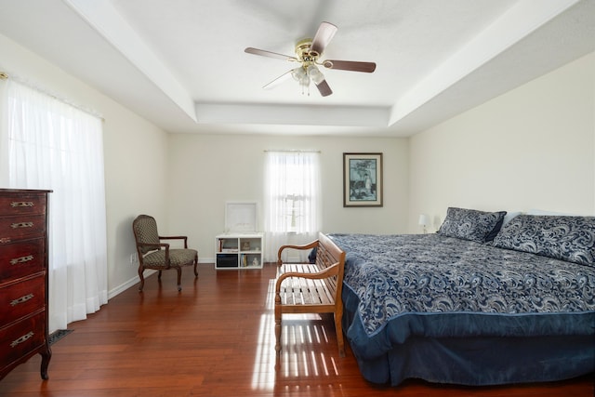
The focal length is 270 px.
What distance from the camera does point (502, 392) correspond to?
5.57ft

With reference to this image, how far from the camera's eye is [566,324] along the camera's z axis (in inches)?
65.0

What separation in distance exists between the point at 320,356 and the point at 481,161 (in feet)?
10.0

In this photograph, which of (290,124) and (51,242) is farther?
(290,124)

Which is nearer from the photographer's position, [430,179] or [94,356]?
[94,356]

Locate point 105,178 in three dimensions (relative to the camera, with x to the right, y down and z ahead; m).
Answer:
(-2.23, -0.23, 3.18)

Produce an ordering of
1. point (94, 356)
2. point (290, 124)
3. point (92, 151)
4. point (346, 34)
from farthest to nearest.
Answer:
point (290, 124) > point (92, 151) > point (346, 34) > point (94, 356)

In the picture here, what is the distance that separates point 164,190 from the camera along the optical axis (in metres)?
4.78

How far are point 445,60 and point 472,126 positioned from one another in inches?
45.0

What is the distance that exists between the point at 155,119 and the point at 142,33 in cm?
189

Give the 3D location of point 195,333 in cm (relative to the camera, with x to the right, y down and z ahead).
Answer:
(-90, 119, 241)

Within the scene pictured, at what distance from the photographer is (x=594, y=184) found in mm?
2270

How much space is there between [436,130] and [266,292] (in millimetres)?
3592

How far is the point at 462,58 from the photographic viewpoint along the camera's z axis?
266 centimetres

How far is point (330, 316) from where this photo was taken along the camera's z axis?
2.69 meters

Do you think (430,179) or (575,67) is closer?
(575,67)

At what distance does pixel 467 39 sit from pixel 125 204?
14.0ft

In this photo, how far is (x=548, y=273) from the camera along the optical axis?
1.76 meters

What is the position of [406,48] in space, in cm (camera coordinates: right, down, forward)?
(106, -145, 265)

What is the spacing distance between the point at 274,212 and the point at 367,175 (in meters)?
1.91

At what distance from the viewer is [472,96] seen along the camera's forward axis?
124 inches

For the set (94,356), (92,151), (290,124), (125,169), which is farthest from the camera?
(290,124)

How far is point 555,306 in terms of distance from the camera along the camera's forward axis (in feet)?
5.48
